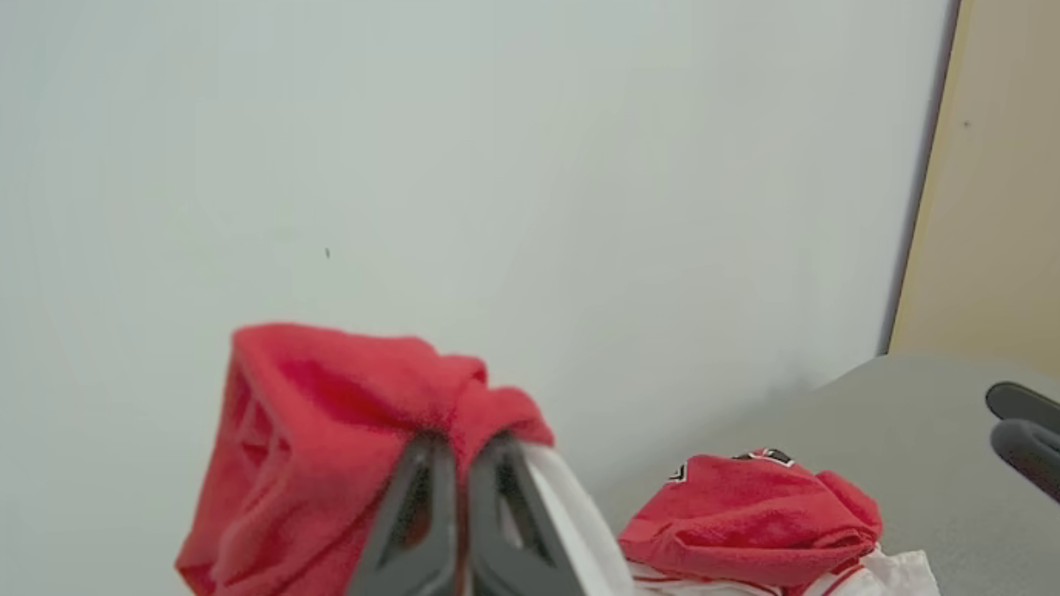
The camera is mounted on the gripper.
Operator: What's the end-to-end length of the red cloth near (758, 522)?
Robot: ~163 millimetres
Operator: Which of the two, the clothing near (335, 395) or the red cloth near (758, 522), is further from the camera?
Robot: the red cloth
